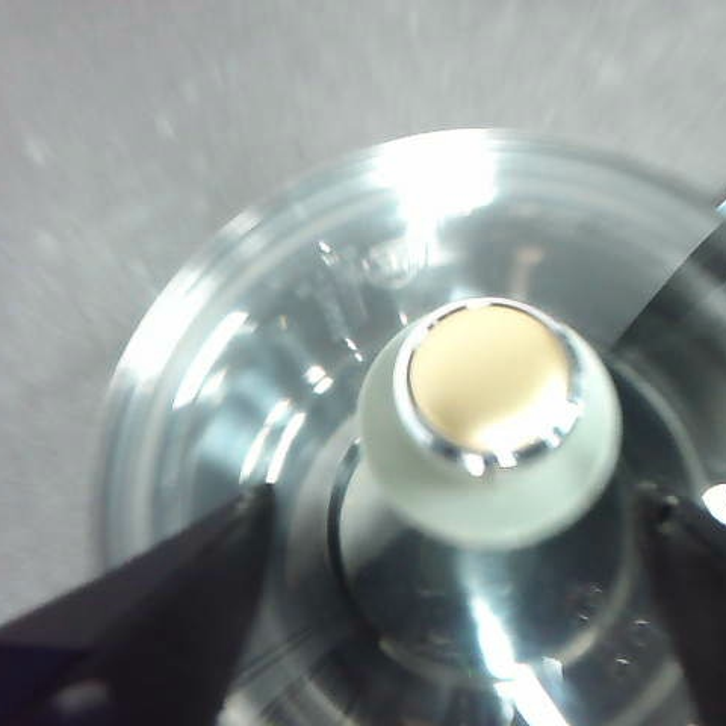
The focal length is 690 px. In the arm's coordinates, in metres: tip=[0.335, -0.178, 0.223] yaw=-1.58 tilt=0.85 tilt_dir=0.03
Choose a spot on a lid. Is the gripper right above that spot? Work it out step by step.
Lid: pixel (392, 620)
Going straight down, the gripper lands at: (463, 557)
Gap right in the picture: about -0.036 m
Gap up in the picture: about 0.005 m, ignoring height (the point only appears below the landing spot because of the viewpoint)
Picture right, in the arm's axes = (cos(yaw), sin(yaw)) = (cos(-1.58), sin(-1.58)) = (-0.009, -1.000)
Picture up, in the arm's axes = (-sin(yaw), cos(yaw)) = (1.000, -0.009)
Move = gap right * picture right + gap up * picture up = -0.036 * (-0.009, -1.000) + 0.005 * (1.000, -0.009) = (0.005, 0.036) m
Target = tip + move = (0.335, -0.178) + (0.005, 0.036) = (0.340, -0.142) m
Length of the move = sqrt(0.005^2 + 0.036^2) = 0.036 m
Lined up (within 0.02 m)? 0.036 >= 0.02, so no
